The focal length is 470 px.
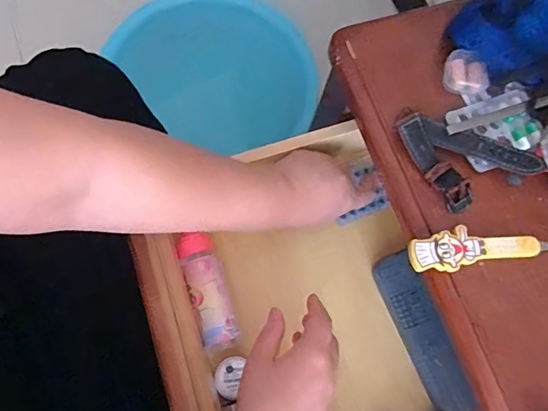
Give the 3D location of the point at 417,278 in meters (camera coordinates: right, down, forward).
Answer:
(0.142, 0.073, 0.475)

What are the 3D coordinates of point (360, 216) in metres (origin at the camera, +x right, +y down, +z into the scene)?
(0.095, 0.013, 0.523)

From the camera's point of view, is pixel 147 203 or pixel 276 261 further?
pixel 276 261

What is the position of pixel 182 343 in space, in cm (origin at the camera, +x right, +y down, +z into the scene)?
(-7.9, 11.8, 40.1)

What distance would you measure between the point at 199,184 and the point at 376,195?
0.260 metres

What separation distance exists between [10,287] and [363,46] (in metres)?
0.347

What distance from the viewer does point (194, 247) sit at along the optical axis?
0.477m

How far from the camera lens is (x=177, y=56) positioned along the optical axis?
0.920 metres

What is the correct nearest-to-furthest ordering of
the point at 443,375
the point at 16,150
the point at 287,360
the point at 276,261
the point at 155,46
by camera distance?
the point at 16,150
the point at 287,360
the point at 443,375
the point at 276,261
the point at 155,46

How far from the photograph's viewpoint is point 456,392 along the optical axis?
17.32 inches

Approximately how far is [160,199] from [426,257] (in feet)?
0.653

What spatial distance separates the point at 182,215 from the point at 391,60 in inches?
8.84

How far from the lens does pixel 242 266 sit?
515 millimetres

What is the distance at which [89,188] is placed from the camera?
0.263 m

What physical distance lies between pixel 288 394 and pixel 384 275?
0.658 feet

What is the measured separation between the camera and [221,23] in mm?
910

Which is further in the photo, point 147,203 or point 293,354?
point 293,354

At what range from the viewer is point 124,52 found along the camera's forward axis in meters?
0.872

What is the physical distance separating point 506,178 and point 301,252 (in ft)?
0.711

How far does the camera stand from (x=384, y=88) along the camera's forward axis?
16.00 inches

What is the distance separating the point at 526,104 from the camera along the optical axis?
0.399 metres

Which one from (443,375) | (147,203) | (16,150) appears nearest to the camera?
(16,150)

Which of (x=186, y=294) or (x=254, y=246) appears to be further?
(x=254, y=246)
